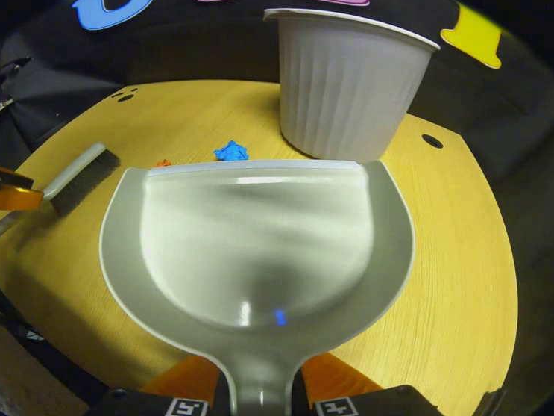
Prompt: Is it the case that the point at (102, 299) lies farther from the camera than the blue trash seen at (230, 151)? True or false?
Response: false

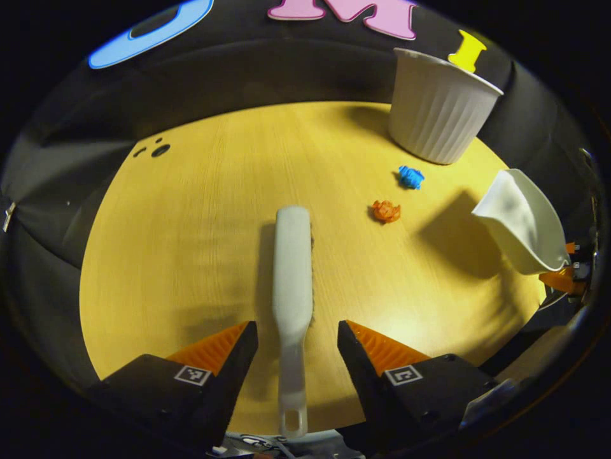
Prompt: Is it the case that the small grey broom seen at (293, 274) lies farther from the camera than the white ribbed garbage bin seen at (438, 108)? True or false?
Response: false

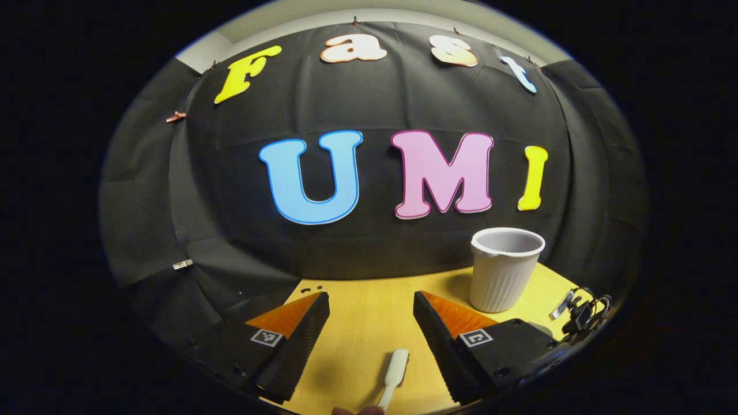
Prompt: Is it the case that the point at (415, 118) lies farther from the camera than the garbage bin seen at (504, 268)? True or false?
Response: true

